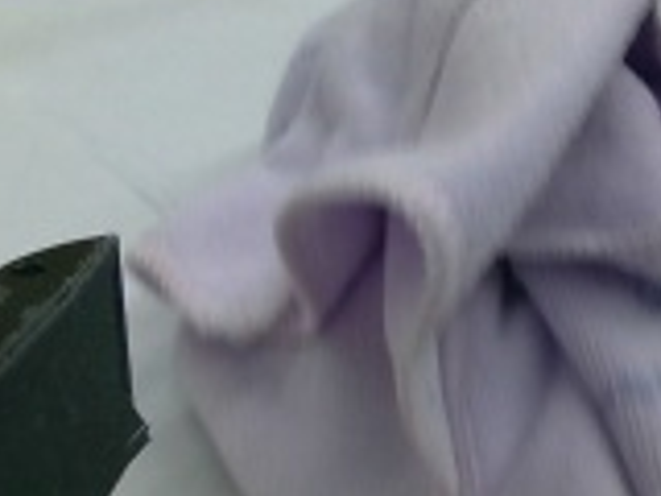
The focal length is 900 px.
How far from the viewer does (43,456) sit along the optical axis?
78 mm

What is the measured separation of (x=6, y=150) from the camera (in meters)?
0.274

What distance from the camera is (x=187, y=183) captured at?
0.272 meters

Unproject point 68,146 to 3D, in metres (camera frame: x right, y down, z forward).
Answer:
(-0.080, -0.031, 0.280)

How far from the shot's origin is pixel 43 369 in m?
0.079

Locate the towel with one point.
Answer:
(568, 266)

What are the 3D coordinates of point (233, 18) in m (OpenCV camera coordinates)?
(-0.039, -0.093, 0.366)

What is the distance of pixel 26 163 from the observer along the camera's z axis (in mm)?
271

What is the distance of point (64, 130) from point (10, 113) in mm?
19

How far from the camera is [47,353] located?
0.262 feet

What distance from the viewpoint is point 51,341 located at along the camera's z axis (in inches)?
3.18

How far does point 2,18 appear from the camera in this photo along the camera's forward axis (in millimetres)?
344
